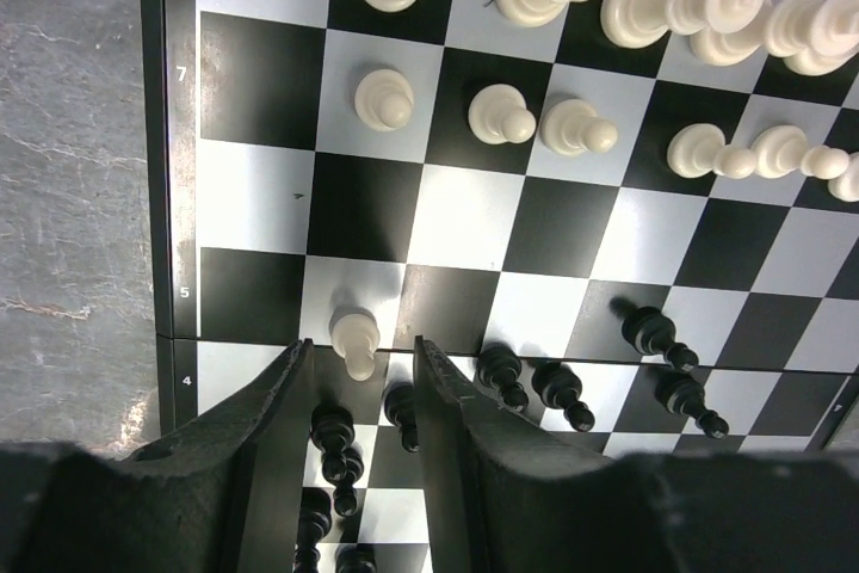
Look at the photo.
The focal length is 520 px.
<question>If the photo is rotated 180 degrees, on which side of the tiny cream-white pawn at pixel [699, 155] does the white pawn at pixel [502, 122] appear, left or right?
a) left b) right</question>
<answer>b)</answer>
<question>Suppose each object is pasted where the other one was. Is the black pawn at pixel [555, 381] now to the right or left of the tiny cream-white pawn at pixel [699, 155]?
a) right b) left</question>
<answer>a)</answer>
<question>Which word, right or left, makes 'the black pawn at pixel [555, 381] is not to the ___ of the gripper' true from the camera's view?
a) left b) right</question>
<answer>a)</answer>
